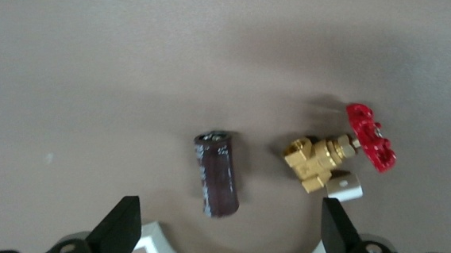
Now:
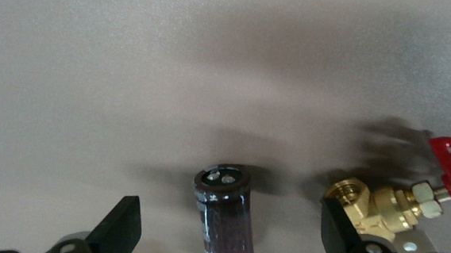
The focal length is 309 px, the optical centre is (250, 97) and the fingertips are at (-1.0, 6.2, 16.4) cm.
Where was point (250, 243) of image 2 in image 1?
[233, 182]
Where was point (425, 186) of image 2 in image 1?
[345, 137]
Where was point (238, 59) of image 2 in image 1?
[222, 58]
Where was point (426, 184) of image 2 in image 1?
[346, 135]
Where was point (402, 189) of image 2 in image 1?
[331, 141]
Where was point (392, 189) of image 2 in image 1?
[325, 141]
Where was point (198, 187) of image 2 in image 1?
[197, 143]
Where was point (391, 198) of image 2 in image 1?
[324, 147]
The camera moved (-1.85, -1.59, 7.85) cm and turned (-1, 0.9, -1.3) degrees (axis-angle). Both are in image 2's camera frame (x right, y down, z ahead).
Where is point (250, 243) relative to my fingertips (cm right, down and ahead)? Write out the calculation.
Match in image 1: (233, 182)
Lens distortion: small
Corrected for the turn = (233, 182) rotated by (1, -0.9, 1.3) degrees = (226, 176)
Shift in y = 176 - 243 = -67 px
Pixels from centre = 176 - 97 = 79 px
Depth = (focal length · move down - pixels from centre · move ahead) / shift = (309 · (-1.59) - 79 · 7.85) / (-67) = (-491.31 - 620.15) / (-67) = -1111.46 / (-67) = 16.6 cm
Right of the camera = (x - centre x) · depth / focal length = (250 - 250) · 16.6 / 309 = 0.0 cm
Down from the camera = (y - centre y) · depth / focal length = (243 - 97) · 16.6 / 309 = 7.8 cm
Offset = (right, down, depth) - fingertips = (0.0, 7.8, 16.6) - (-1.0, 6.2, 16.4) = (1.0, 1.6, 0.2) cm
If I closed now, would that point be between the fingertips? maybe
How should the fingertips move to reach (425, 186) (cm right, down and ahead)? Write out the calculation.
Match in image 1: (345, 137)
Lens distortion: small
Corrected for the turn = (345, 137) rotated by (1, -0.9, 1.3) degrees = (339, 133)
Shift in x = 339 - 425 = -86 px
Pixels from centre = 339 - 250 = 89 px
Depth = (focal length · move right - pixels from centre · move ahead) / shift = (309 · (-1.85) - 89 · 7.85) / (-86) = (-571.65 - 698.65) / (-86) = -1270.3 / (-86) = 14.8 cm
Right of the camera = (x - centre x) · depth / focal length = (425 - 250) · 14.8 / 309 = 8.4 cm
Down from the camera = (y - centre y) · depth / focal length = (186 - 97) · 14.8 / 309 = 4.3 cm
Offset = (right, down, depth) - fingertips = (8.4, 4.3, 14.8) - (-1.0, 6.2, 16.4) = (9.4, -1.9, -1.6) cm
If I closed now, would that point be between the fingertips? no
